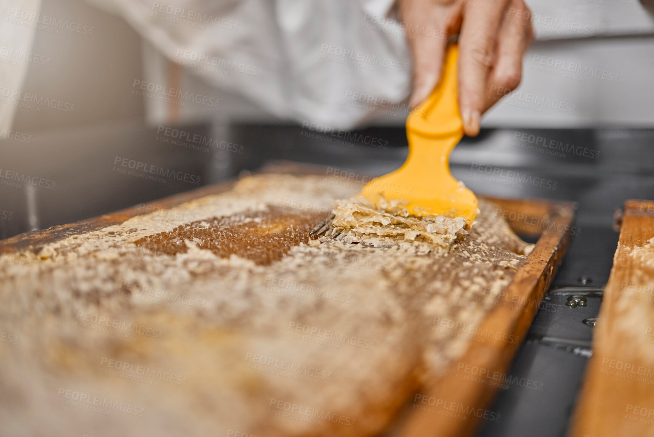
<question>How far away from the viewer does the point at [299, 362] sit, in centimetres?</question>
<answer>24.3 cm</answer>
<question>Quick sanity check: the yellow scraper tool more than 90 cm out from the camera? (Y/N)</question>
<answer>N</answer>
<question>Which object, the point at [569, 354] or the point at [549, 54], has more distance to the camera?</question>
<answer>the point at [549, 54]</answer>
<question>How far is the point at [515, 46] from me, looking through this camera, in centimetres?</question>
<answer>42.5 cm</answer>
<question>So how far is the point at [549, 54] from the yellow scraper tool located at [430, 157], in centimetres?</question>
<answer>22.4 cm</answer>
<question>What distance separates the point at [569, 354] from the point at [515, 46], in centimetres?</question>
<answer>24.4 cm</answer>
